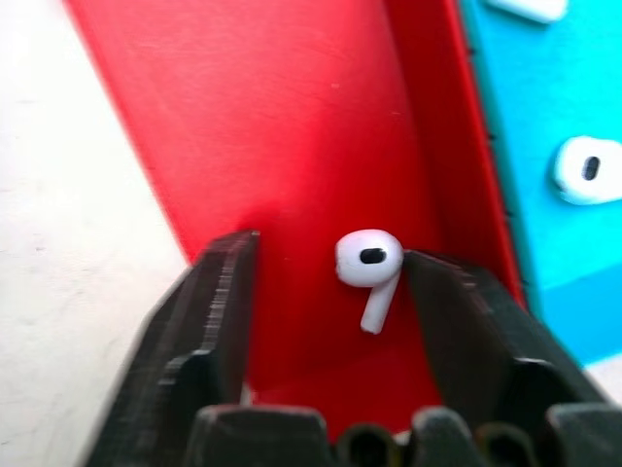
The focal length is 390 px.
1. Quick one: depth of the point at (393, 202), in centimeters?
10.7 centimeters.
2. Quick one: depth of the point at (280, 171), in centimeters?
10.3 centimeters.
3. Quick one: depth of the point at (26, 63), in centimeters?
9.3 centimeters.
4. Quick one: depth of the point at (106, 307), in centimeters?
10.4 centimeters.
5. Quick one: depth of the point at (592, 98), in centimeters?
10.7 centimeters.
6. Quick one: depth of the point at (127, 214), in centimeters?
10.1 centimeters.
